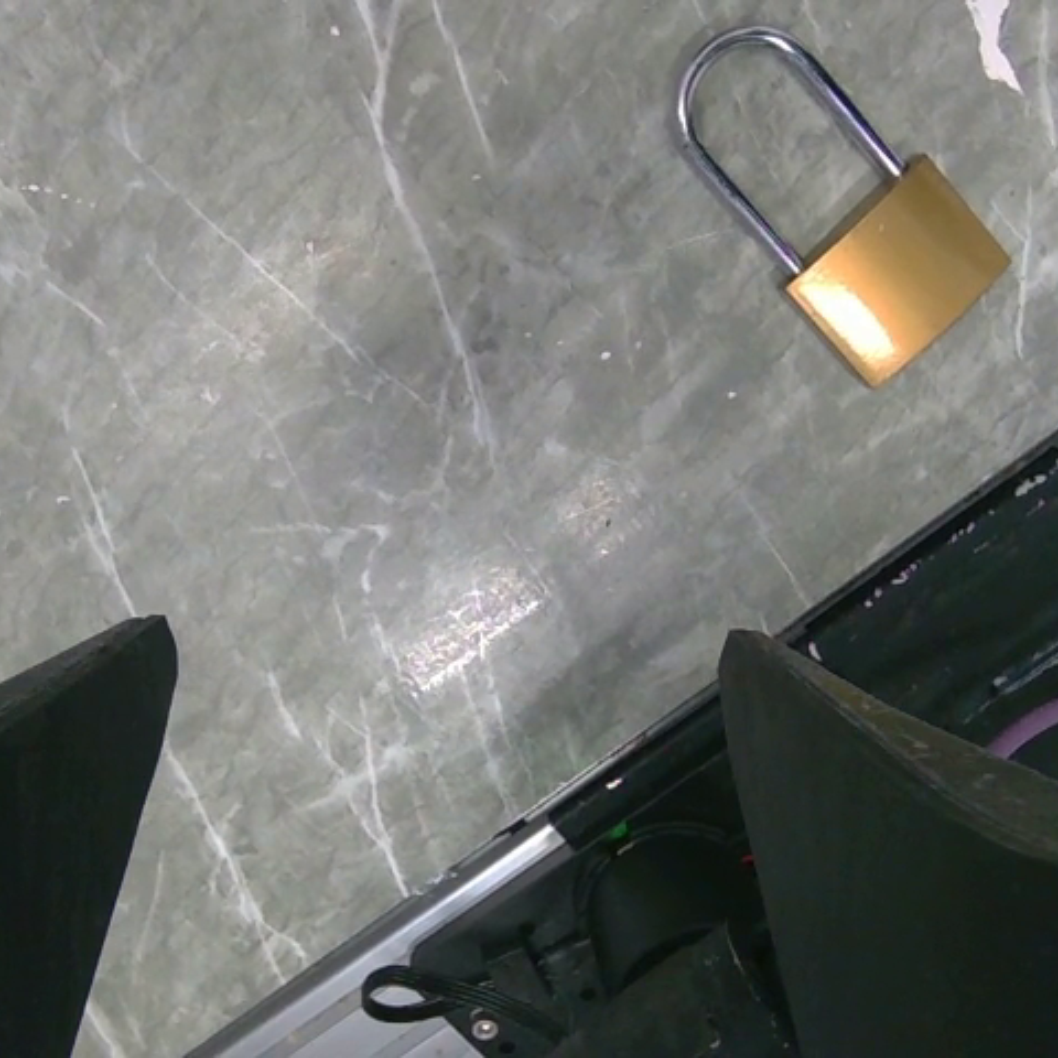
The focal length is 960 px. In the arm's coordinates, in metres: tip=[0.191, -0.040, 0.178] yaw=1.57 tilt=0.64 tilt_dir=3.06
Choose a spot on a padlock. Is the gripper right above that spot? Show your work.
Padlock: pixel (911, 263)
Where the gripper would land: (440, 460)
Error right in the image ≈ 0.144 m
Error up in the image ≈ 0.064 m
Image right, in the arm's axes = (cos(yaw), sin(yaw)) = (cos(1.57), sin(1.57)) = (0.001, 1.000)
Image up, in the arm's axes = (-sin(yaw), cos(yaw)) = (-1.000, 0.001)
Move = error right × image right + error up × image up = 0.144 × (0.001, 1.000) + 0.064 × (-1.000, 0.001) = (-0.064, 0.144) m
New position = tip + move = (0.191, -0.040) + (-0.064, 0.144) = (0.127, 0.104) m
Length of the move = √((-0.064)² + 0.144²) = 0.158 m
Lined up (within 0.02 m)? 0.158 ≥ 0.02, so no
